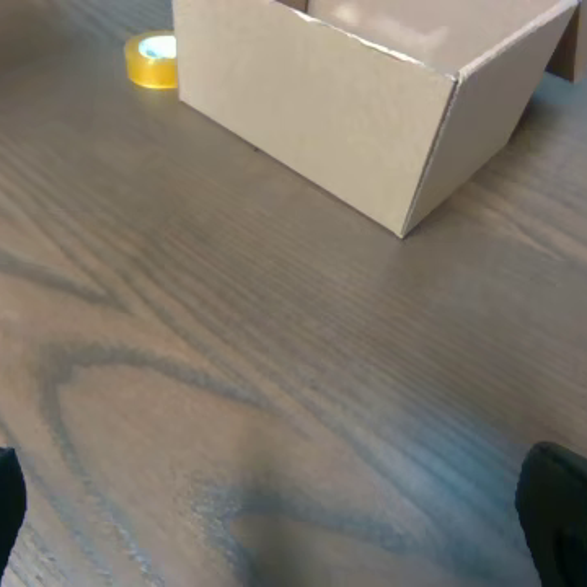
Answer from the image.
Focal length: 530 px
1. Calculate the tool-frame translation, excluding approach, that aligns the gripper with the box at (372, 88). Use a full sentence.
The sideways and vertical offset from the gripper's axis to the box at (372, 88) is 5.2 centimeters right and 5.4 centimeters up.
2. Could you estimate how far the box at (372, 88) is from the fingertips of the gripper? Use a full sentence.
The gap between the jaw tips and the box at (372, 88) is about 21.9 centimeters.
